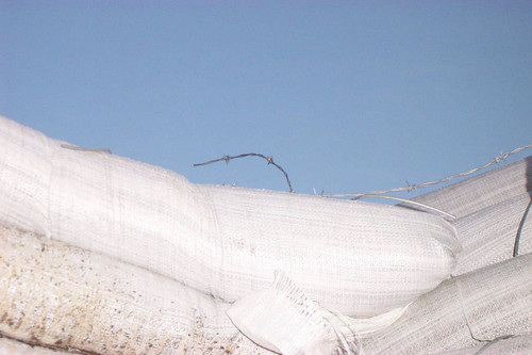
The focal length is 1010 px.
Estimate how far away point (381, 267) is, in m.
1.650
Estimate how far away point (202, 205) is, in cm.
160.5
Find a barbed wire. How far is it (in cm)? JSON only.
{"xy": [250, 155], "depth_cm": 202.7}
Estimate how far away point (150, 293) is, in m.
1.517
